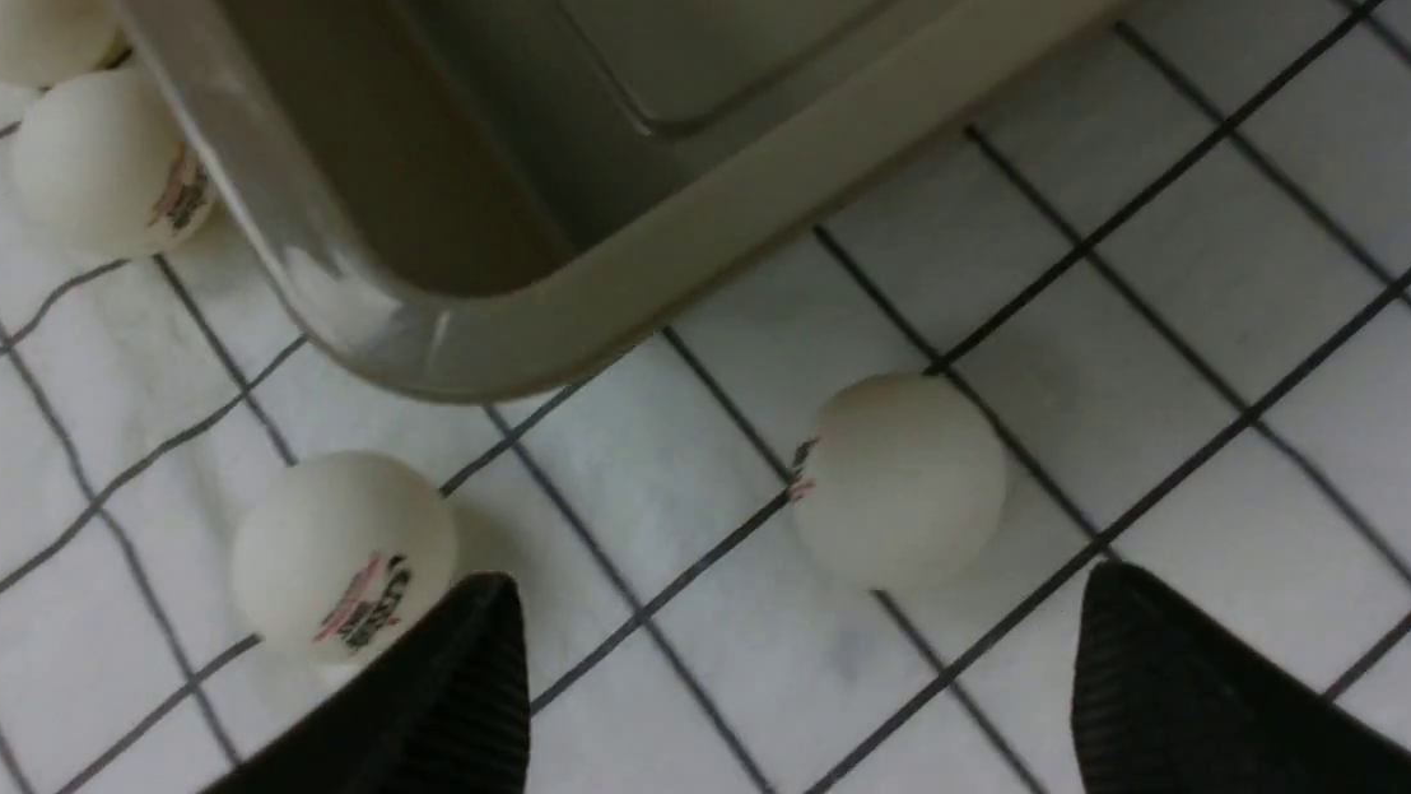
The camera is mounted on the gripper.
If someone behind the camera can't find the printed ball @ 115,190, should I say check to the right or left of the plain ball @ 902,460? left
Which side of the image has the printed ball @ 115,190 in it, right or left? left
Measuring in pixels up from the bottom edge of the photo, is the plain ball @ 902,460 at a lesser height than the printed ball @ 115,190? yes
